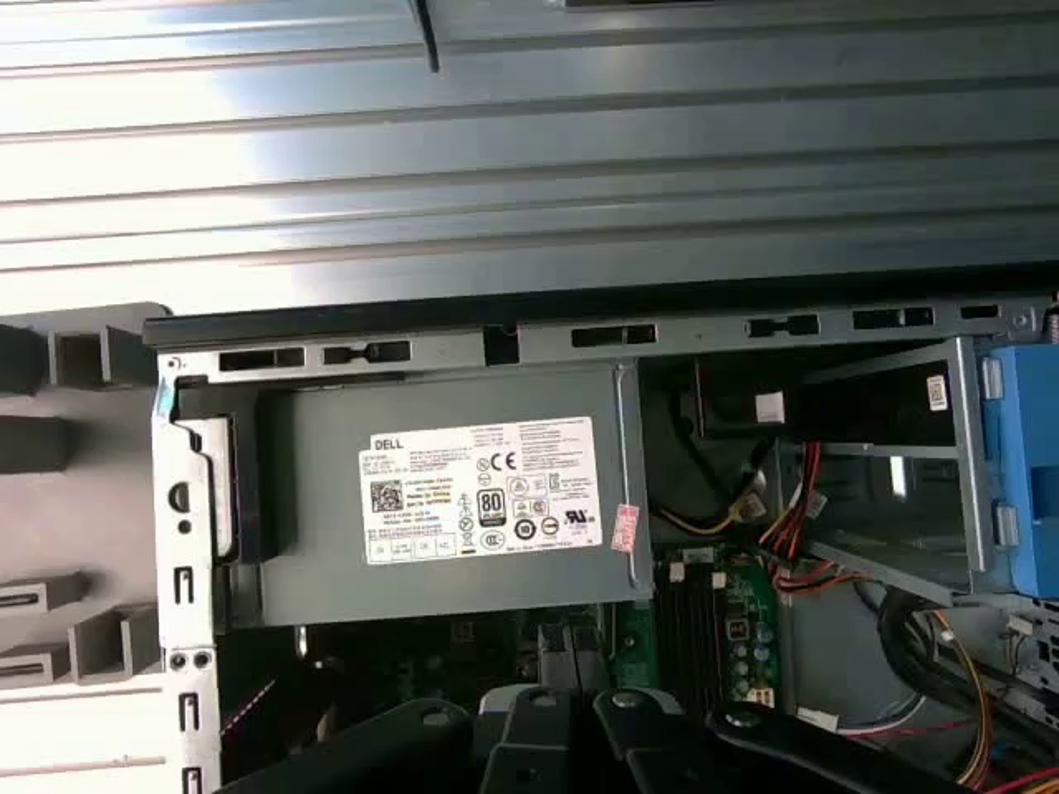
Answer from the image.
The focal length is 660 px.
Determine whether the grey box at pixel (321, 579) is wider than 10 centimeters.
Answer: Nope.
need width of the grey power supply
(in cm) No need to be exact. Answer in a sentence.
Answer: The real width of the grey power supply is roughly 8 centimeters.
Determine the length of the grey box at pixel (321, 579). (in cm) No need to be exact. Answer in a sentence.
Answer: At its longest, the grey box at pixel (321, 579) measures roughly 12 centimeters.
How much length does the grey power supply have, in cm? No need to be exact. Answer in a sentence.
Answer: The longest side of the grey power supply is approximately 12 centimeters.
